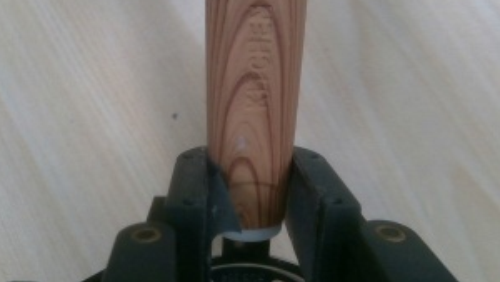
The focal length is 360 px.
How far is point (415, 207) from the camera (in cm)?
14.8
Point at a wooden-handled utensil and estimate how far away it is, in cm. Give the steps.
Pixel: (254, 77)
Edge pixels: (207, 90), (297, 90)
Size in pixels = 297 − 207 = 90 px
True size ≈ 2.1 cm
Depth = focal length × true size ÷ size in pixels = 360 × 2.1 ÷ 90 = 8.4 cm
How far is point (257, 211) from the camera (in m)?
0.09
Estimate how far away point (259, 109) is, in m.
0.08
